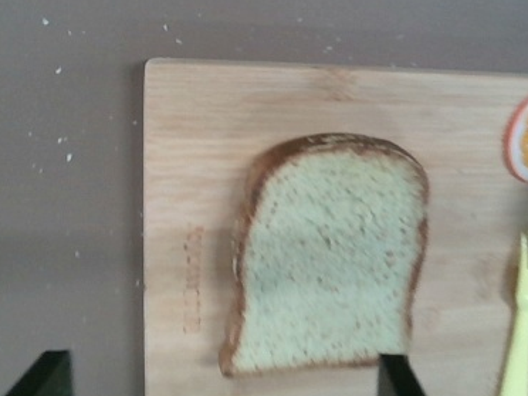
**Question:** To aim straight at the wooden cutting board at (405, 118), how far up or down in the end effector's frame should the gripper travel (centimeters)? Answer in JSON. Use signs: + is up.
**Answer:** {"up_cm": 7.1}

